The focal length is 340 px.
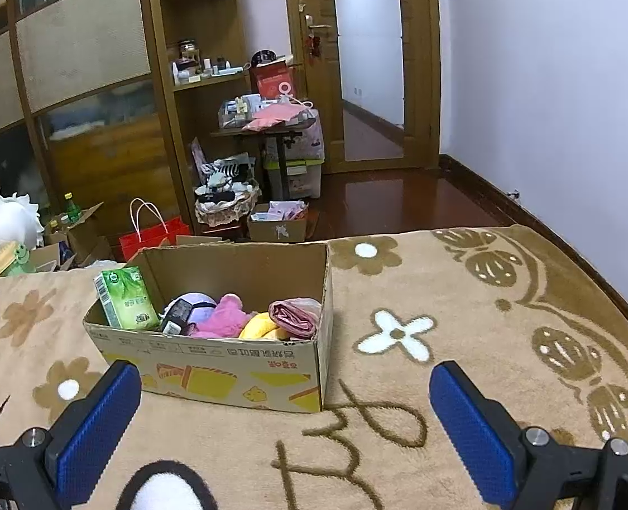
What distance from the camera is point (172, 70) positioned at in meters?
1.153

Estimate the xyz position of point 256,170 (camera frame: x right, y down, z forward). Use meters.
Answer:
(-0.279, -0.417, 1.646)

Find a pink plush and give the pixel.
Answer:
(223,316)

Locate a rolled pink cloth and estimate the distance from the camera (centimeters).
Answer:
(296, 314), 29.3 centimeters

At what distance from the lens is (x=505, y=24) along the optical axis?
1.188 meters

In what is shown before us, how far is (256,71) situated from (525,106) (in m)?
1.328

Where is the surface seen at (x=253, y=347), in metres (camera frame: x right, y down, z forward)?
(-0.048, 0.073, 0.264)

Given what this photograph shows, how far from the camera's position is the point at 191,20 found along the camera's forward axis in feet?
4.028

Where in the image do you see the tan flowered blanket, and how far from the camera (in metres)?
[482, 330], 0.375 metres

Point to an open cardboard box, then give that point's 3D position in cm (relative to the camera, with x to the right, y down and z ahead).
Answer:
(226,369), at (-7.7, 10.2, 28.8)

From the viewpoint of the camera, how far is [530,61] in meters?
1.129

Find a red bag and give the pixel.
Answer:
(153, 237)

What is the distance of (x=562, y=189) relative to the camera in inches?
45.34

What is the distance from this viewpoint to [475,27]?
142.7 centimetres

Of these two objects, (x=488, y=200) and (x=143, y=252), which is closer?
(x=143, y=252)

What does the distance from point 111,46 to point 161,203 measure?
77.2 centimetres

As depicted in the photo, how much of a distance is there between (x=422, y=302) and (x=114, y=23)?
145.9 centimetres

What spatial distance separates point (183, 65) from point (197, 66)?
0.074 metres

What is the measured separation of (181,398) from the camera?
33.6 cm

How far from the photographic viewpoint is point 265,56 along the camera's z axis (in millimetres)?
1576

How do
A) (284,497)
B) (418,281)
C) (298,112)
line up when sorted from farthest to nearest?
1. (298,112)
2. (418,281)
3. (284,497)

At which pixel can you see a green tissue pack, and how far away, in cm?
(126,306), 31.5 cm

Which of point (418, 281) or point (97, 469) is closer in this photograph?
point (97, 469)
